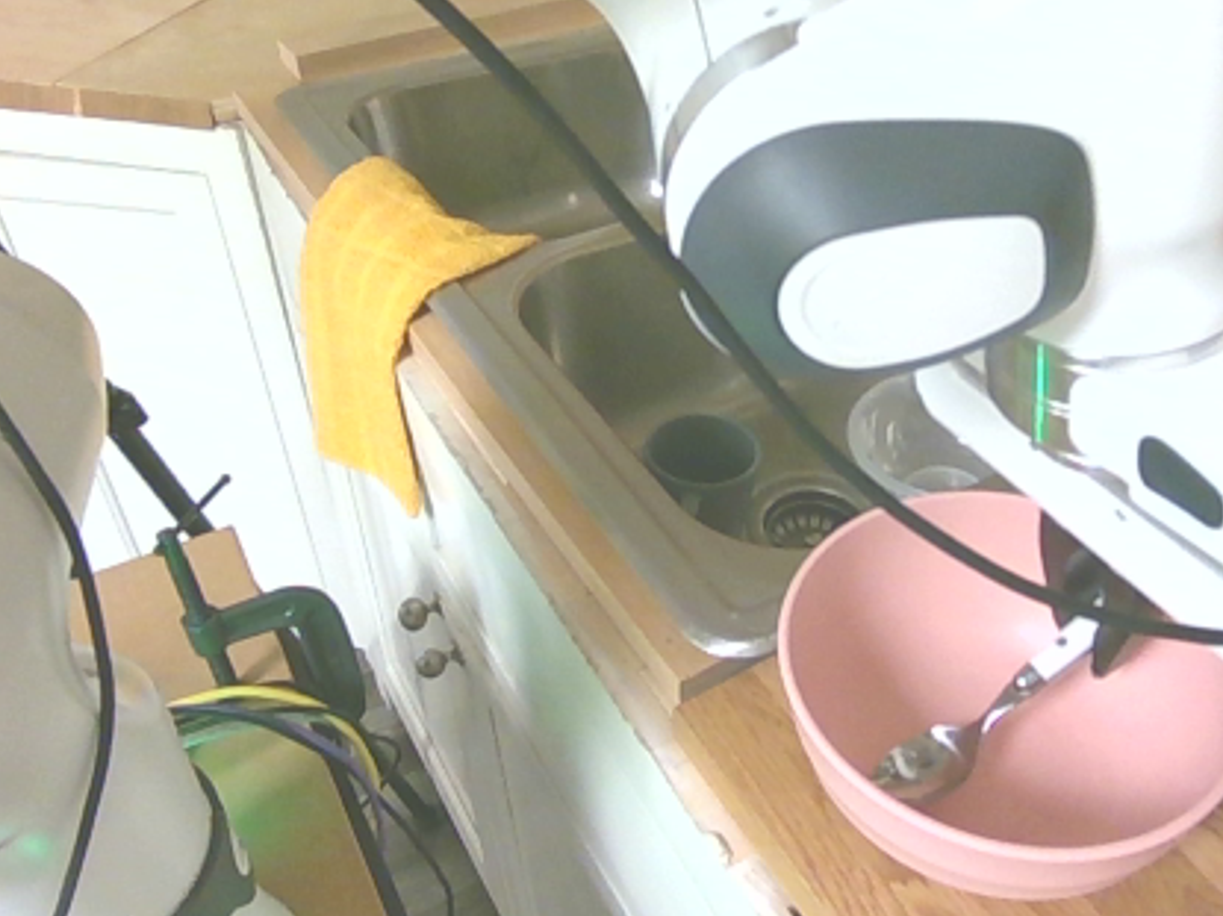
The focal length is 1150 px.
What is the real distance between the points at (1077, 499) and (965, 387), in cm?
6.5
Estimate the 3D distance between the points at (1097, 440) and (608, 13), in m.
0.207
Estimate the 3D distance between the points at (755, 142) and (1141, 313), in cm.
12.7
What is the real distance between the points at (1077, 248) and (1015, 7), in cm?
6.3
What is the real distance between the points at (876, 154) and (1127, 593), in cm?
24.2
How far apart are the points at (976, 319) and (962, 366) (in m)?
0.165
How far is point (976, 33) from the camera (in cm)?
27.8
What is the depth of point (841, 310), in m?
0.297
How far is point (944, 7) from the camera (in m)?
0.280
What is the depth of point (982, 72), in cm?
28.0
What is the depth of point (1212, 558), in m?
0.369
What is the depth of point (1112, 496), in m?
0.401
